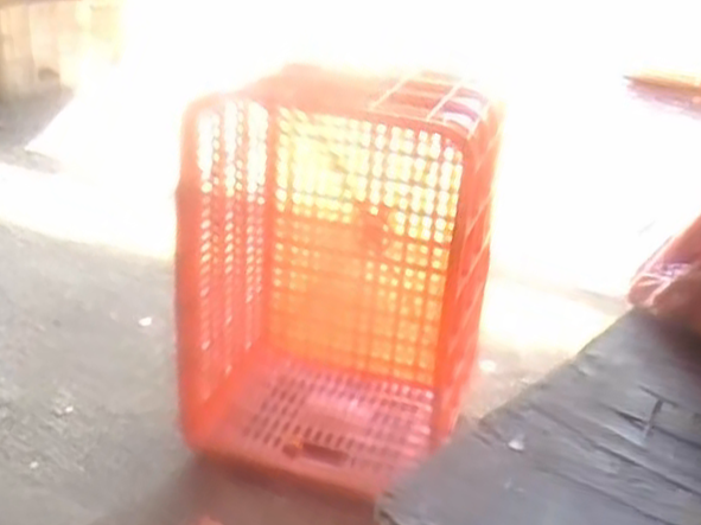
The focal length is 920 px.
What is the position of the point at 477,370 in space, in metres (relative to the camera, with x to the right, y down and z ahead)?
(0.192, 0.164, 1.398)

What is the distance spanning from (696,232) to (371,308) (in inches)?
18.66

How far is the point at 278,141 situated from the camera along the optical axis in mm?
1213

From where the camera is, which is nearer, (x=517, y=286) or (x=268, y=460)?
(x=268, y=460)

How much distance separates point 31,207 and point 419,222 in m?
0.84

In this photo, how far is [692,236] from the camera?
1.02 metres

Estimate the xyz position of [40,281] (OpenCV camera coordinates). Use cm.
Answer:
(-52.9, 3.2, 156.6)

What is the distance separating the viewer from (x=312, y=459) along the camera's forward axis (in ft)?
4.01

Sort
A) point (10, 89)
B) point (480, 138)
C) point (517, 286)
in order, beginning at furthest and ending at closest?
1. point (10, 89)
2. point (517, 286)
3. point (480, 138)

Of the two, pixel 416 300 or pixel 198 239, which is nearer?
pixel 198 239

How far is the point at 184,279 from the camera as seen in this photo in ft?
3.74

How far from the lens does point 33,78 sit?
2155 millimetres

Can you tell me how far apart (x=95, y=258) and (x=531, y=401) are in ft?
3.10

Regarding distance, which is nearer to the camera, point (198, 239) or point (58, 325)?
point (198, 239)

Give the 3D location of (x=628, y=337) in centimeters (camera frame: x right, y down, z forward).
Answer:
(32.0, 8.6, 106.6)

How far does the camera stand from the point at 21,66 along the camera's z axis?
2.13m

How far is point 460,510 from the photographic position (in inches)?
32.26

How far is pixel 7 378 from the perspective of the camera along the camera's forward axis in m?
1.31

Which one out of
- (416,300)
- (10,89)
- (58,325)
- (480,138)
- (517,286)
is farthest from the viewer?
(10,89)

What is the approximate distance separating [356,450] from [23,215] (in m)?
0.85

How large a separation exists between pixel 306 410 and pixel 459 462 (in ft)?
1.59

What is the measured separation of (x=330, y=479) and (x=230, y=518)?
0.483 feet

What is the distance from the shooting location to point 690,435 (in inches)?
37.07
